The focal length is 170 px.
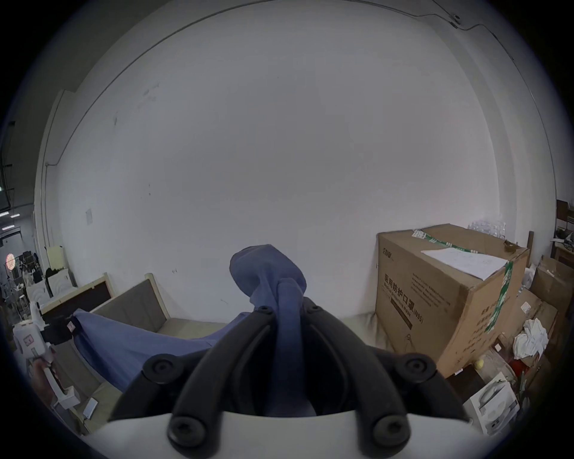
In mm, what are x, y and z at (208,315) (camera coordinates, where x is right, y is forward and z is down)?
(-541, 991, 588)

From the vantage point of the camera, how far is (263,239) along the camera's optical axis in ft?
2.821

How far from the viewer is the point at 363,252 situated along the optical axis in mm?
828

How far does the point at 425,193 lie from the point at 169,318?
76.80 inches

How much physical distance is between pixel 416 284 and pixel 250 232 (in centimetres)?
77.4

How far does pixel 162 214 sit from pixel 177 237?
187mm

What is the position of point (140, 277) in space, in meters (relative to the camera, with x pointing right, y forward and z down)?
(-1.194, 1.010, 0.391)

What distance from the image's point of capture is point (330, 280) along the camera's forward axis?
0.871 m

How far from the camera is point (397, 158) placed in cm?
71.8

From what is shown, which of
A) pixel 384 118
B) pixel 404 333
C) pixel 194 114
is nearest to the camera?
pixel 404 333

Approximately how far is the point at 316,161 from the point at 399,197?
1.566ft

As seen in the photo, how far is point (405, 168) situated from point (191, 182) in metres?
1.173

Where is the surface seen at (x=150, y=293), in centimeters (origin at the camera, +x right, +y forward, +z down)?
(-98.5, 91.0, 45.9)

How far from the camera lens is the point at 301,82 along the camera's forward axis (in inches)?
27.02

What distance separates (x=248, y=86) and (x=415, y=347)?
4.747 ft

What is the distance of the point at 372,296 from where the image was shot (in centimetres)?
87.0

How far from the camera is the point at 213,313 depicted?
0.983 meters

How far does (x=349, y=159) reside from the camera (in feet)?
2.458

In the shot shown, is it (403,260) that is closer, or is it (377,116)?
(403,260)

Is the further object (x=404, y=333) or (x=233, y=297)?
(x=233, y=297)

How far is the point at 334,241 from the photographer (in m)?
0.830

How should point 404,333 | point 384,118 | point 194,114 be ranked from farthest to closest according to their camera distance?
point 194,114 → point 384,118 → point 404,333
